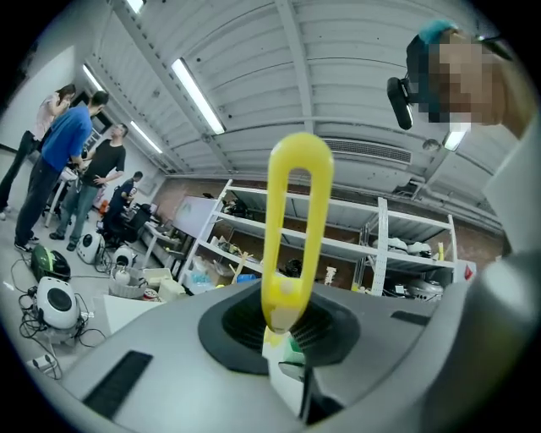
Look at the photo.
(1) Depth order question: does point (258, 98) come after point (188, 254) going away from the camera? (Y/N)
Solution: N.
(2) please estimate depth for point (367, 245)
Give it in m. Number only.
Solution: 1.45
(3) Work out how far point (311, 128) is from the camera's viewpoint. Give it in m. Number only.
Solution: 1.41
(4) In this picture, how far from the camera is point (337, 125) (m)? Number only.
Solution: 1.41
(5) dist point (337, 125) to point (311, 128) (m)? Number only.
Solution: 0.40
(6) depth from camera for point (335, 213)
Give it in m. Number only.
Solution: 1.46
(7) Where along the depth axis is point (253, 227), counting from the camera (m)? Number only.
Solution: 1.49
(8) how far is point (367, 245) from point (188, 254) in real life
Give it in m. Number only.
Solution: 2.80
